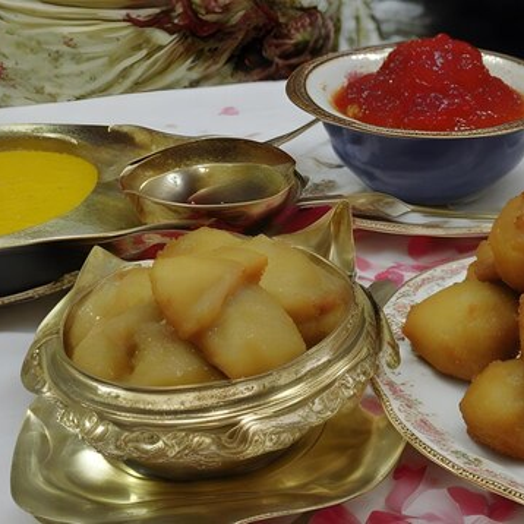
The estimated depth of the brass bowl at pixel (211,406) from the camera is 59.2 centimeters.
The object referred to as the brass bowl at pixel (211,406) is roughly 14.3 centimeters long.
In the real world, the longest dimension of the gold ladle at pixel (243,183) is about 22.2 centimeters.
